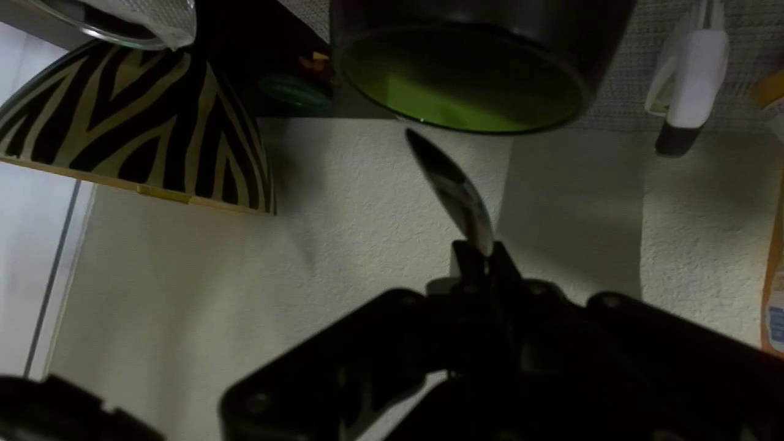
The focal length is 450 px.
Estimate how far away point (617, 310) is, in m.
0.116
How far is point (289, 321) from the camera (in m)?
0.630
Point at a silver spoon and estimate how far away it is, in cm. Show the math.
Position in the image: (450, 182)
Edge pixels: (438, 198), (469, 179)
Span in pixels = √((469 - 438)² + (198 - 179)²) = 36 px
Real span ≈ 1.3 cm
Distance from the camera = focal length · real span / span in pixels = 450 · 1.3 / 36 = 16.2 cm
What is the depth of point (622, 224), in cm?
43.6
